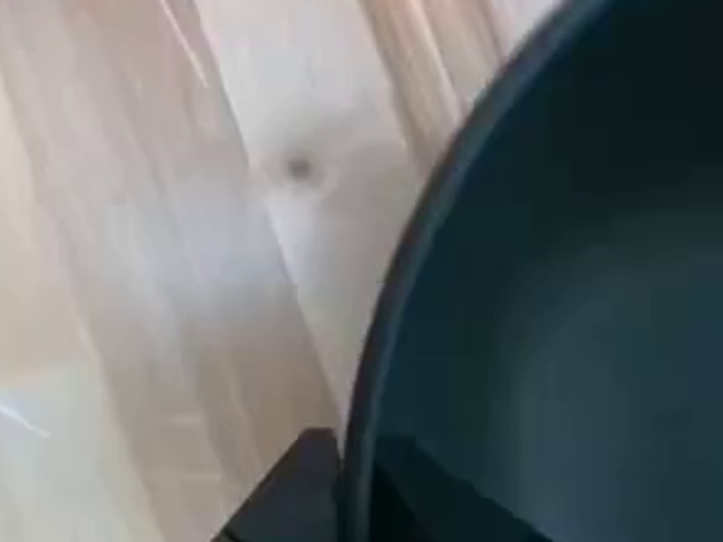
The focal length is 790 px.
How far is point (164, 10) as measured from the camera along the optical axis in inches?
6.42

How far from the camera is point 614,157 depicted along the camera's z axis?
0.407ft

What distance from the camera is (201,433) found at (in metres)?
0.16

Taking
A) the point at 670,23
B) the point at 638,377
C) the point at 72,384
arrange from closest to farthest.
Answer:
1. the point at 670,23
2. the point at 638,377
3. the point at 72,384

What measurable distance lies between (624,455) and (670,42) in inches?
2.58

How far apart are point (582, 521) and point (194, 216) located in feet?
0.31

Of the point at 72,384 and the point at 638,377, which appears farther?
the point at 72,384

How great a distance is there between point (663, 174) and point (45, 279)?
0.12 metres

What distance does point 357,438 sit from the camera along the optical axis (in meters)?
0.09

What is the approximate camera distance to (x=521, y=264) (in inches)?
4.87

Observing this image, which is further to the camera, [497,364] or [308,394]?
[308,394]

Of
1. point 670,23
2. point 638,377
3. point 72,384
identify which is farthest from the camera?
point 72,384

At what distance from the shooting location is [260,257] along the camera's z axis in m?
0.16

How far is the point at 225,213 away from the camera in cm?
16.2

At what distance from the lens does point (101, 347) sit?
0.16 meters

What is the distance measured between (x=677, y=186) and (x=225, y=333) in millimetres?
87

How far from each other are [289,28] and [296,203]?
0.117 feet

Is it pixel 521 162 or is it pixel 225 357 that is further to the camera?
pixel 225 357

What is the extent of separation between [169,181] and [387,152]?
0.04 metres

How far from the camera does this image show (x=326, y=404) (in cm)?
16.0

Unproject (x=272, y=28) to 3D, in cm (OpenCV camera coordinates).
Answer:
(-1.8, -4.9, 16.4)

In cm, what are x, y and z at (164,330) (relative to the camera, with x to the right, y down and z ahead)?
(-4.1, 1.2, 16.0)

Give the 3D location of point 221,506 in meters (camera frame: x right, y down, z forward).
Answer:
(-0.029, 0.049, 0.159)
